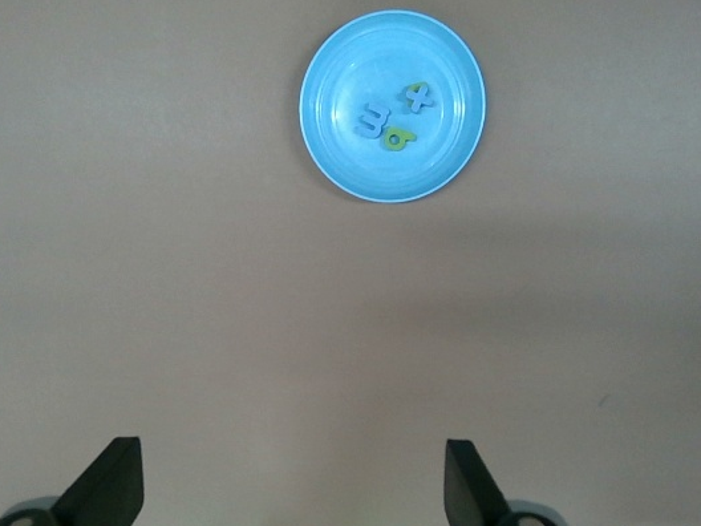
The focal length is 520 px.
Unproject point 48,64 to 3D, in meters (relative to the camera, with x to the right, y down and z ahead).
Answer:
(-0.341, -0.224, 0.565)

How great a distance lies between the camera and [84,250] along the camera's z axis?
0.61 meters

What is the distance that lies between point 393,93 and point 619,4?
0.26 metres

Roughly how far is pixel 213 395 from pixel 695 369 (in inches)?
23.73

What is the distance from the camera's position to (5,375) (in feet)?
2.08

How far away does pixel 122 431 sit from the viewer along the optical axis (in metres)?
0.65

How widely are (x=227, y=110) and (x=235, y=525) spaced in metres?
0.54

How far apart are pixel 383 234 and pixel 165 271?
0.27m

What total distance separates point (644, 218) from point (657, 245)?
0.04 meters

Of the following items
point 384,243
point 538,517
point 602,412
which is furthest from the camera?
point 602,412

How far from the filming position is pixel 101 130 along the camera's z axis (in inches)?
22.83

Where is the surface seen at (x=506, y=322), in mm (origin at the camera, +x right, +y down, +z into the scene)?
(189, 72, 634)

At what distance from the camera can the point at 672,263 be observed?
2.048ft

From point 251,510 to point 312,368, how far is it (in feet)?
0.73

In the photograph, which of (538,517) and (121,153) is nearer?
(538,517)

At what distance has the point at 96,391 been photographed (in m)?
0.64

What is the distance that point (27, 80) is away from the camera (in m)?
0.57

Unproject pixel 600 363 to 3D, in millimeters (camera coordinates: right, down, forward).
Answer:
(309, 124, 646)

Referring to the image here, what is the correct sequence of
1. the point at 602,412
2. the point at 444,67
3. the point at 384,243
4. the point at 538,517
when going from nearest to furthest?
the point at 538,517
the point at 444,67
the point at 384,243
the point at 602,412

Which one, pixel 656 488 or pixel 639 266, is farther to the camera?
pixel 656 488

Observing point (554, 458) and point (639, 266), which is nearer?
point (639, 266)

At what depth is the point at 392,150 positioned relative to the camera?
0.59 meters

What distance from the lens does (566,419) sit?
0.66m
